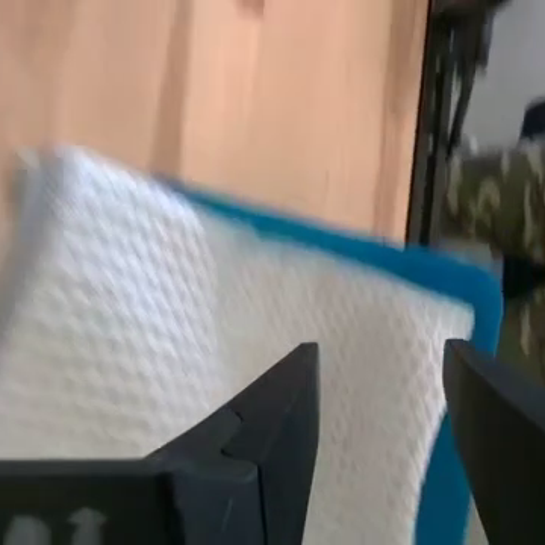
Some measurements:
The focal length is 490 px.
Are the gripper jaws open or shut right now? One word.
Open

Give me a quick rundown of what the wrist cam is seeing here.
A white textured cloth or pad lies over something flat and blue, with light wood behind it. Dark gripper fingers come in from the bottom and right edges. Part of the view is blurry, and there's some camouflage-patterned fabric off to the right.

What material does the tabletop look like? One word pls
Wood

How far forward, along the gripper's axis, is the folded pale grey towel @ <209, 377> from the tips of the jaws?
~5.9 centimeters

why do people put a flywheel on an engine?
It stores rotational energy, which smooths out the uneven power pulses and keeps the speed steadier.

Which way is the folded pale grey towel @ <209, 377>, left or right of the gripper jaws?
Left

